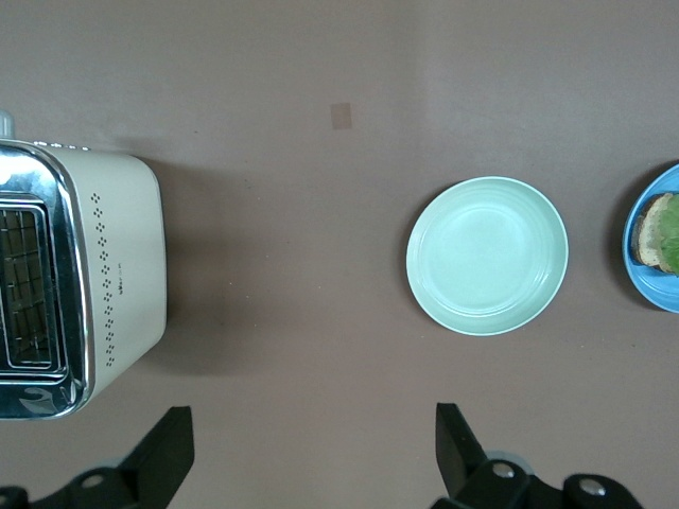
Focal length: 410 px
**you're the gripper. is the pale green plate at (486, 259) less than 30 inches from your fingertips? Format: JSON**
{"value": true}

